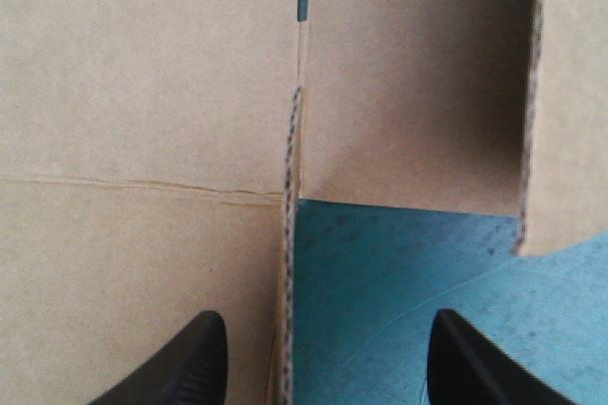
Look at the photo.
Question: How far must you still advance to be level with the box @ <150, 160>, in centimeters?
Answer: Roughly 7.5 cm.

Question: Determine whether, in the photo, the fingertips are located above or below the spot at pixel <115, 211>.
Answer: Below.

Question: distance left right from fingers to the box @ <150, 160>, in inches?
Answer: Left 2.5 in.

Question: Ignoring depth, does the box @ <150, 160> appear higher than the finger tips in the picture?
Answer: Yes.

